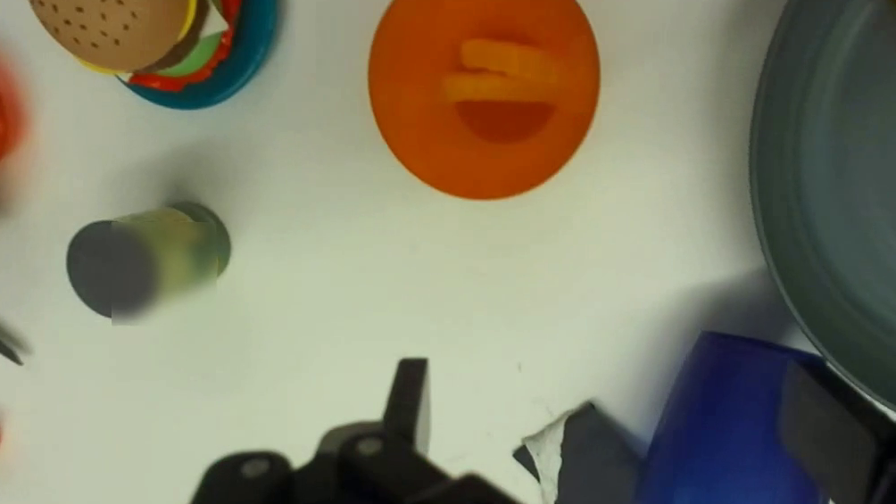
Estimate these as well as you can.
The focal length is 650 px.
Query: Sweeping a vertical line from the image's left edge toward its right, would it reach the blue cup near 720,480 before the toy burger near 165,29? Format: JSON
Result: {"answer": "no"}
Query: Which side of the blue cup, right or left from the camera's view, can a gripper come in from sideways with no risk of bumping the toy burger? Format: JSON
Result: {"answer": "right"}
Query: Would the horizontal pixel coordinate of the centre be larger than that of the blue saucer near 209,92? Format: JSON
Result: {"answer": "yes"}
Query: Which side should I shove the blue saucer near 209,92 from, left or right, so it slides out of the frame across the more distant side edge? Format: JSON
Result: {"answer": "left"}
